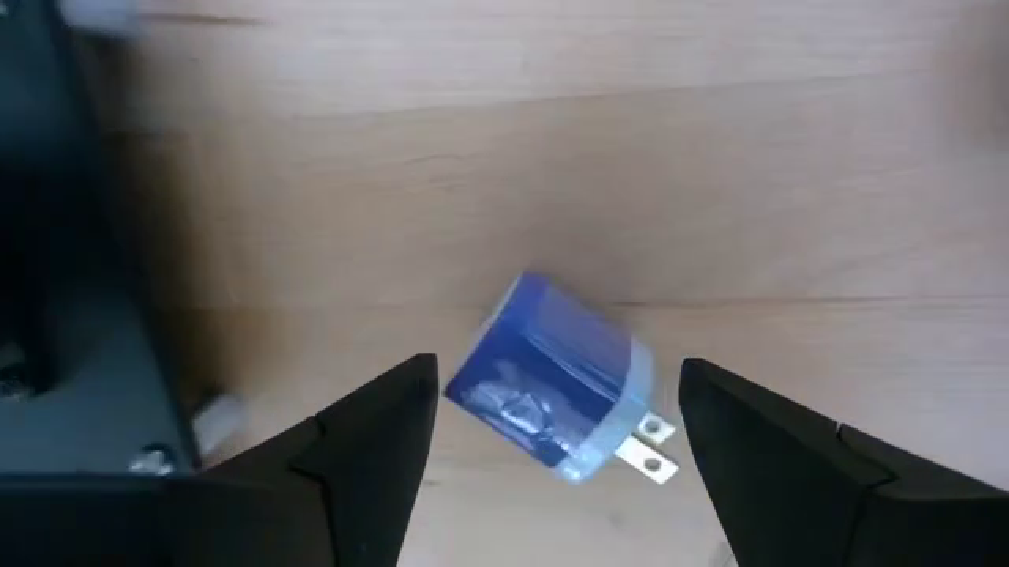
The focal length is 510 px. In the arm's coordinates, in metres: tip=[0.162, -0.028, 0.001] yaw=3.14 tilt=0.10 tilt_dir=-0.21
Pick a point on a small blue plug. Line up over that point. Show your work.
Small blue plug: at (547, 375)
Where the gripper would land: (556, 377)
Gap right in the image ≈ -0.002 m
Gap up in the image ≈ 0.006 m
Image right, in the arm's axes = (cos(yaw), sin(yaw)) = (cos(3.14), sin(3.14)) = (-1.000, 0.002)
Image up, in the arm's axes = (-sin(yaw), cos(yaw)) = (-0.002, -1.000)
Move = gap right * image right + gap up * image up = -0.002 * (-1.000, 0.002) + 0.006 * (-0.002, -1.000) = (0.002, -0.006) m
New position = tip + move = (0.162, -0.028) + (0.002, -0.006) = (0.164, -0.034) m
Length of the move = sqrt(0.002^2 + (-0.006)^2) = 0.006 m
Lined up to begin with (within 0.02 m)? 0.006 < 0.02, so yes
